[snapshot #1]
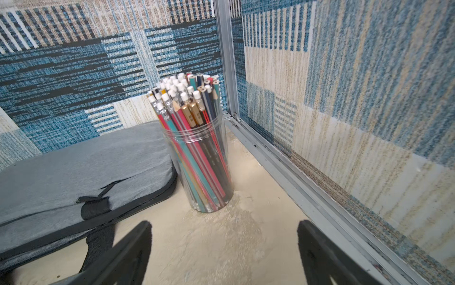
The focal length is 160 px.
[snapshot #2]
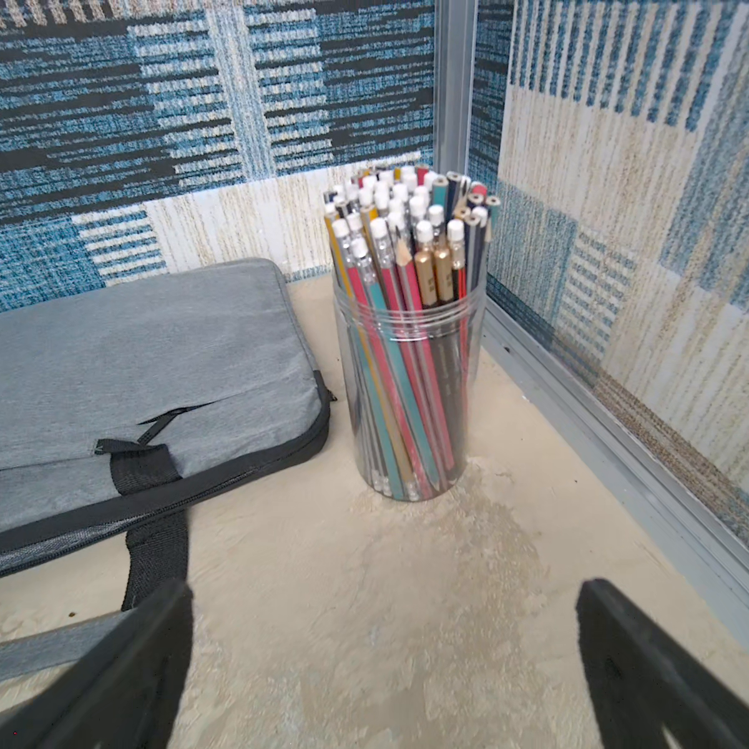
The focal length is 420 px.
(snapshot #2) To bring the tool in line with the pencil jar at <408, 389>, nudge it right.
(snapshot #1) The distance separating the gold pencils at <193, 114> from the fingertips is 5 inches.
